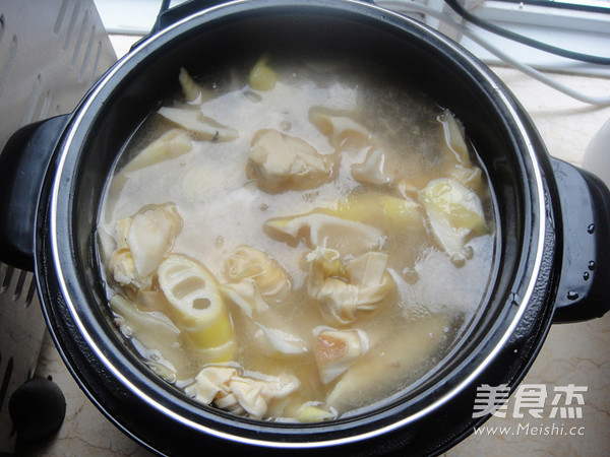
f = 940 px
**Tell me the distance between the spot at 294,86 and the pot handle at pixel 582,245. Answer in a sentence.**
The estimated distance from the pot handle at pixel 582,245 to the spot at 294,86 is 19.6 cm.

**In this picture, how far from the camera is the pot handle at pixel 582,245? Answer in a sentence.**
Seen from the camera, the pot handle at pixel 582,245 lies at a depth of 47.3 cm.

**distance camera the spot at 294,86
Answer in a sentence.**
The depth at the spot at 294,86 is 56.4 cm.

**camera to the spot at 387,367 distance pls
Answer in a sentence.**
From where the picture was taken, the spot at 387,367 is about 48.6 cm away.

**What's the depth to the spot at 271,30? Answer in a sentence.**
Relative to the camera, the spot at 271,30 sits at a depth of 55.0 cm.

